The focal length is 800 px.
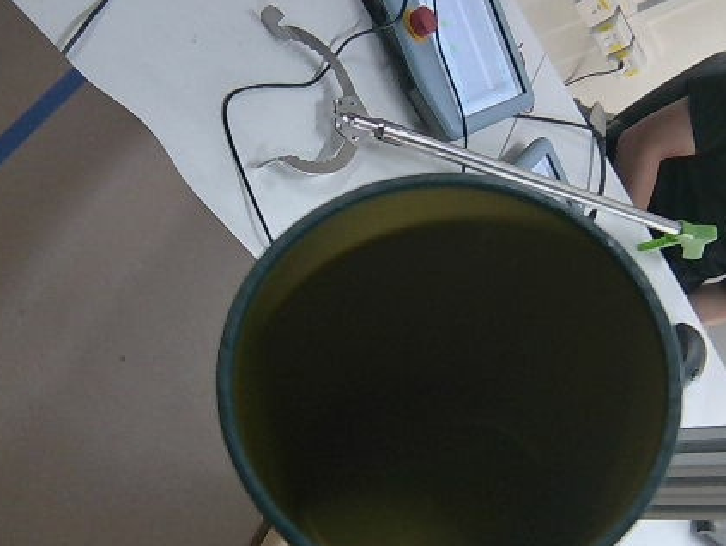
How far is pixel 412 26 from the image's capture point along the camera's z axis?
834 mm

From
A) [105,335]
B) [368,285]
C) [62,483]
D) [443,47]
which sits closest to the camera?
[368,285]

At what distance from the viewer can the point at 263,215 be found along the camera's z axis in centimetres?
68.6

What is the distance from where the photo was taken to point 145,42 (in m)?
0.63

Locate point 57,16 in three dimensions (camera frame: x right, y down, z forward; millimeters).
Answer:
(-216, -181, 582)

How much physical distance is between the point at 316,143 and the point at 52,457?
42.1 cm

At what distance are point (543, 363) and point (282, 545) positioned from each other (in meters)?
0.36

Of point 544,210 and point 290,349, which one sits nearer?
point 544,210

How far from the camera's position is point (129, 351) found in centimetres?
45.3

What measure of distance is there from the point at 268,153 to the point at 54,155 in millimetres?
277

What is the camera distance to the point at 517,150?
1007 mm

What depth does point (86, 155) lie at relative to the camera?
1.502 ft

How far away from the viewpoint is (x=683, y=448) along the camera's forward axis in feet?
1.57

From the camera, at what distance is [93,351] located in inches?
17.24

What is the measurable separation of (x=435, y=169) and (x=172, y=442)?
503mm

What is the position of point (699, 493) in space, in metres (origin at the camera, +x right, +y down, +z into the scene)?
(0.205, 0.135, 0.475)

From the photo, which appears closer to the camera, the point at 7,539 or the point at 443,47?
the point at 7,539

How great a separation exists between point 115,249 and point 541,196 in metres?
0.37

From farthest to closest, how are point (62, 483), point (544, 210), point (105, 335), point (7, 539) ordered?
point (105, 335), point (62, 483), point (7, 539), point (544, 210)

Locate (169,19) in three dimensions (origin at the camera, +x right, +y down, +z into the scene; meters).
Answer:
(-0.155, -0.202, 0.656)

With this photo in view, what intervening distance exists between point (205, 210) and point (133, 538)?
202 millimetres

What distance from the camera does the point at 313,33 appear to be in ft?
2.56

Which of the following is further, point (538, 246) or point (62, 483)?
point (62, 483)
